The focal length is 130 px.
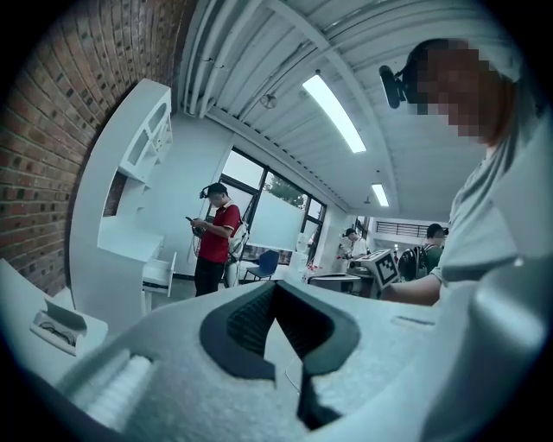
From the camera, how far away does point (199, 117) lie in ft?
5.40

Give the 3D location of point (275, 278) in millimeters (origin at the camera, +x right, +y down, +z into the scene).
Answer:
(-13, 1424, 2951)

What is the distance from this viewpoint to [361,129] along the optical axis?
1.50m

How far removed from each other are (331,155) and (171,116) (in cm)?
290.6

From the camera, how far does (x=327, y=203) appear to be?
4.30 metres

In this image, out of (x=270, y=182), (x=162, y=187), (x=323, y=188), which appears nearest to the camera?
(x=162, y=187)

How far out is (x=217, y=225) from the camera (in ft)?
3.98

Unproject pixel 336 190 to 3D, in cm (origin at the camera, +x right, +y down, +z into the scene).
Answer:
(187.9, -88.8, 376.9)

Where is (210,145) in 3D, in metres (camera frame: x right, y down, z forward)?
(-1.100, -1.242, 1.892)

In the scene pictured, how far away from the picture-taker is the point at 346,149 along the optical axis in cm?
205.5

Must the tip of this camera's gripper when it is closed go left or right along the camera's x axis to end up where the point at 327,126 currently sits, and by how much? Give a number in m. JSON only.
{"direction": "right", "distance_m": 0.808}

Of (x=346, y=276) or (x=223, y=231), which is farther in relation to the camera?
(x=223, y=231)

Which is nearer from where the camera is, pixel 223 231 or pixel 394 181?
pixel 223 231

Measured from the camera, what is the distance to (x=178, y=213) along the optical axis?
5.667 feet

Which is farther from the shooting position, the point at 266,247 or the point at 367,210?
the point at 367,210

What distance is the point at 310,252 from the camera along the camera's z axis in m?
4.07

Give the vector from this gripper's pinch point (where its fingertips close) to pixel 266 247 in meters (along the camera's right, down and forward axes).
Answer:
(-0.228, 0.628, 2.961)

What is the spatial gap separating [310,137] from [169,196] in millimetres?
2518

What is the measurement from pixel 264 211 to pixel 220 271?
6.337 ft

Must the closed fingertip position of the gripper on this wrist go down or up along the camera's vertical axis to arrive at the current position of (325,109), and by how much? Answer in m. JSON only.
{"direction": "up", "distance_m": 1.226}

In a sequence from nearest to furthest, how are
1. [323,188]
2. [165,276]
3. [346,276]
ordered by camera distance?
1. [346,276]
2. [165,276]
3. [323,188]

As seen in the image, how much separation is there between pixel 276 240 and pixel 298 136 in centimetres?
236.4

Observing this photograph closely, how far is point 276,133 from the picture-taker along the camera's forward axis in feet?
7.23

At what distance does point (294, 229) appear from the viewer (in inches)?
140.94

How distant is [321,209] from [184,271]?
4148 mm

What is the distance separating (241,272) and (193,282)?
0.87m

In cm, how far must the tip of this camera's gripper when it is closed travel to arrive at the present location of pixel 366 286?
21.6
